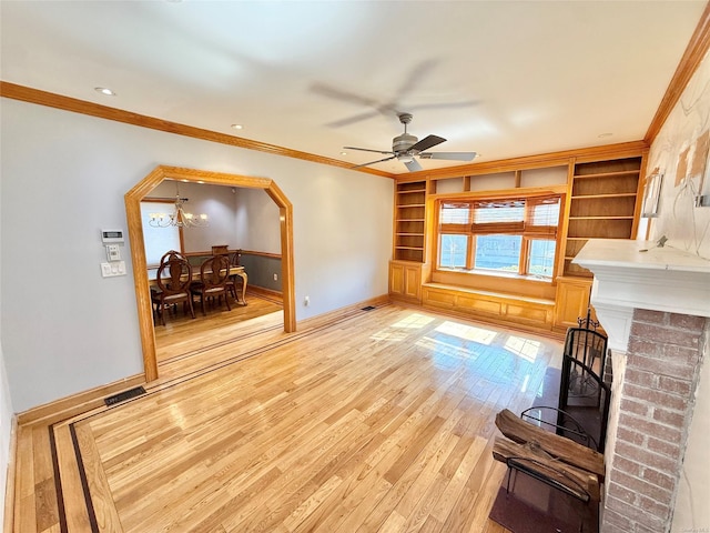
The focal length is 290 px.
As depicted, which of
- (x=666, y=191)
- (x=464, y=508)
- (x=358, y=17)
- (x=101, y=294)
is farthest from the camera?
(x=101, y=294)

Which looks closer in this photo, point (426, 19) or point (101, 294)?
point (426, 19)

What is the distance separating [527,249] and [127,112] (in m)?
5.52

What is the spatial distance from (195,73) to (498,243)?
4.96 m

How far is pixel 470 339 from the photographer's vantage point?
413 cm

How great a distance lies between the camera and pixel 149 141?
9.13ft

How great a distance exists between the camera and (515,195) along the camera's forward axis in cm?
475

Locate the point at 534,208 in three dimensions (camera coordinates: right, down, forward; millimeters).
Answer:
(2905, -944, 4684)

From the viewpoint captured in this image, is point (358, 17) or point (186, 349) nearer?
point (358, 17)

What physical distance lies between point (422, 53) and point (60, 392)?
382 centimetres

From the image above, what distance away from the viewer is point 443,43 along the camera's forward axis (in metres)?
1.62

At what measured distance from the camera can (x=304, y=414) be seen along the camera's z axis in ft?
8.17

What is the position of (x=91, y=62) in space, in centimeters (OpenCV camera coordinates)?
(-165, -128, 181)

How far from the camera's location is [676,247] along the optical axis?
1681mm

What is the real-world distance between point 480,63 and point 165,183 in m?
6.57

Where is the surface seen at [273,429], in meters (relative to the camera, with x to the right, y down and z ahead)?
(-0.65, 1.30, 2.32)

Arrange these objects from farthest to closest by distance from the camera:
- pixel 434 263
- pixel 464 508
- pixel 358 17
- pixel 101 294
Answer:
pixel 434 263 → pixel 101 294 → pixel 464 508 → pixel 358 17

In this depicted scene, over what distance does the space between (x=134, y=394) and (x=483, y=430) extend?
125 inches

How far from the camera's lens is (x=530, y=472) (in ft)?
5.28

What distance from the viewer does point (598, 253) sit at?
135 cm

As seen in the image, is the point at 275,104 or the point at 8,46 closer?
the point at 8,46

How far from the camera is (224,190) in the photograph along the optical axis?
707 cm

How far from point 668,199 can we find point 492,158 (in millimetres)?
2535
